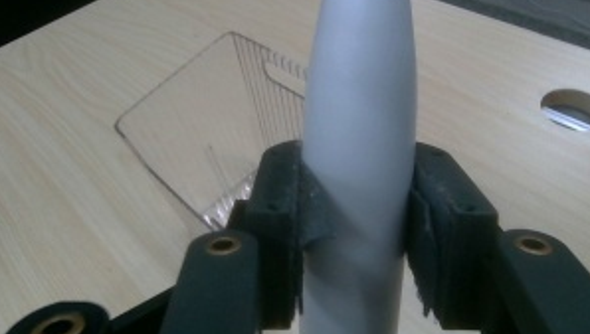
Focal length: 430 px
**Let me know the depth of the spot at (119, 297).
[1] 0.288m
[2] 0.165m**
1

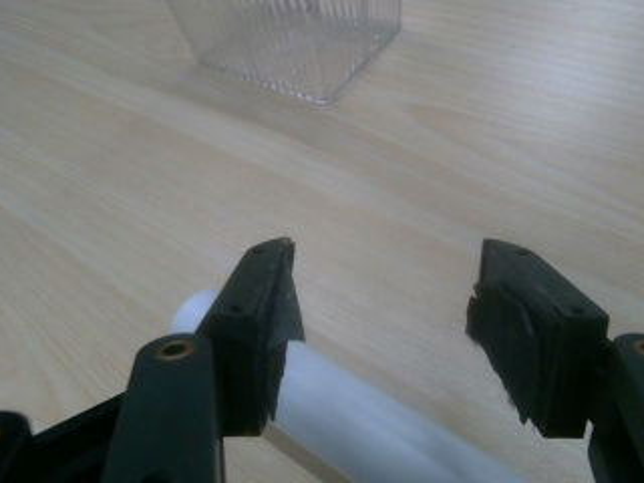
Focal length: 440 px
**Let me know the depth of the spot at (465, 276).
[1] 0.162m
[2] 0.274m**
1

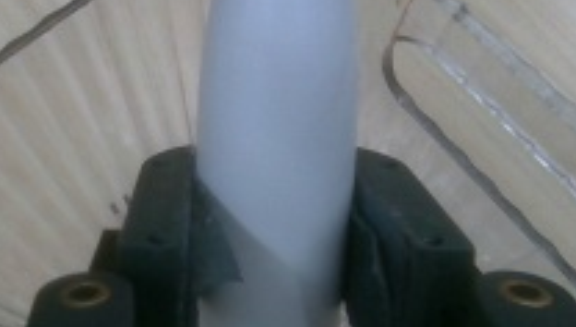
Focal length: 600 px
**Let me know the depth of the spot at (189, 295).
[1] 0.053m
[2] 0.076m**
2

